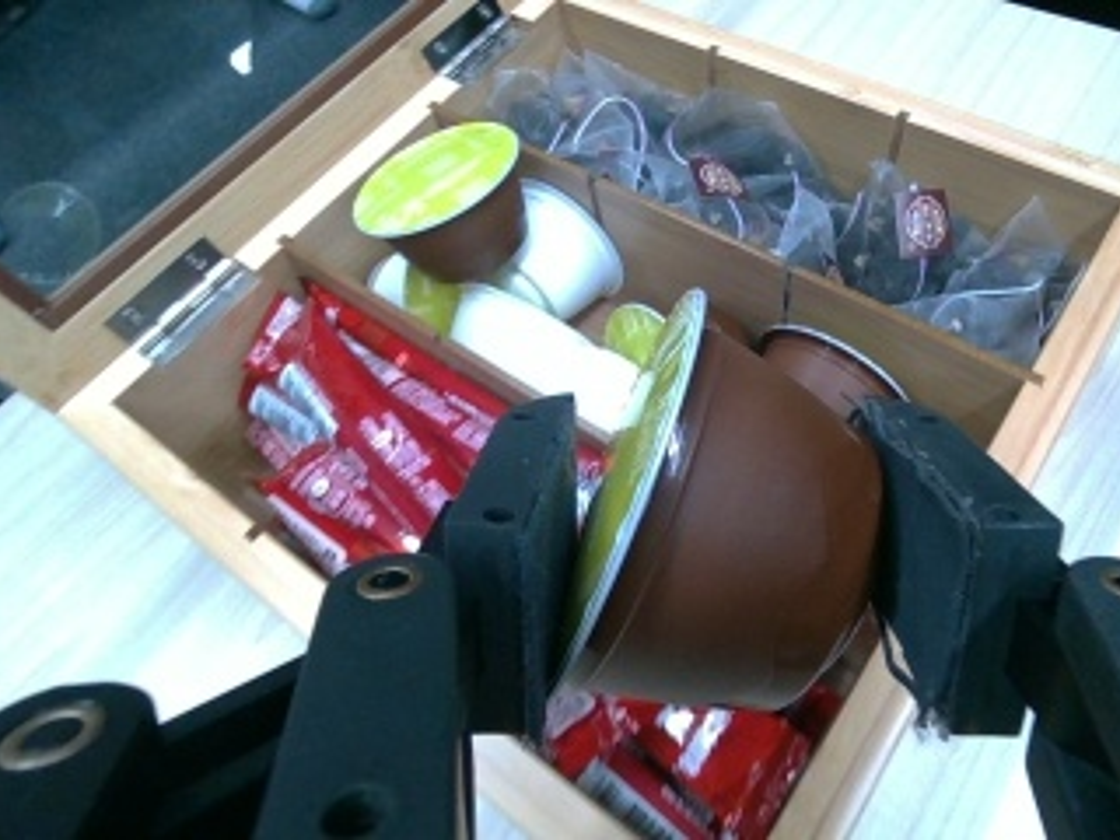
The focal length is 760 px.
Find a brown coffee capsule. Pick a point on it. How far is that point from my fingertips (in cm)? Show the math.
Where the fingertips would meet: at (719, 470), depth: about 11.4 cm
Brown coffee capsule: at (736, 533), depth: about 8.0 cm
Ahead = object depth - fingertip depth = 8.0 - 11.4 = -3.4 cm
Right of the fingertips: about -0.1 cm
Down from the fingertips: about 0.4 cm
Total distance = sqrt(ahead^2 + right^2 + down^2) = sqrt((-3.4)^2 + (-0.1)^2 + 0.4^2) = 3.4 cm
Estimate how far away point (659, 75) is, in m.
0.278
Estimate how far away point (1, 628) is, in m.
0.265
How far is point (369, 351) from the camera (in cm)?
22.2
